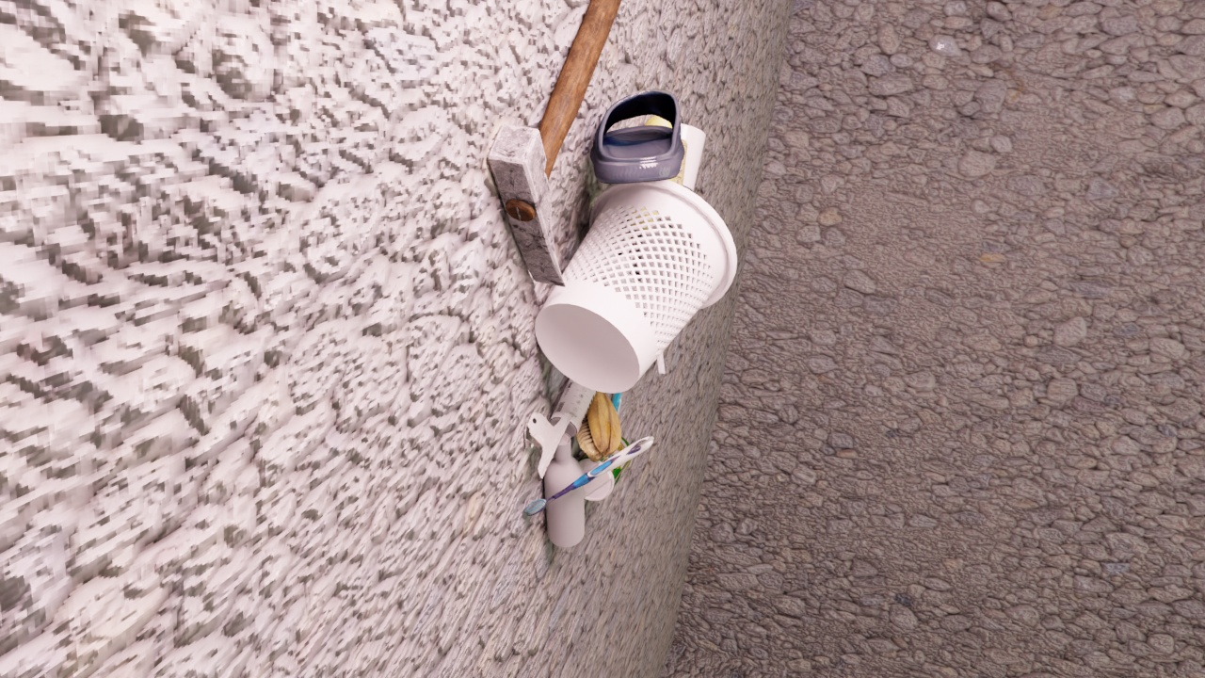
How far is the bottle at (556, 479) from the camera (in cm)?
115.4
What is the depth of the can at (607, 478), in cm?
132.4
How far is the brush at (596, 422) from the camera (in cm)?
117.3
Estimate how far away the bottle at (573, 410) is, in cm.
114.1
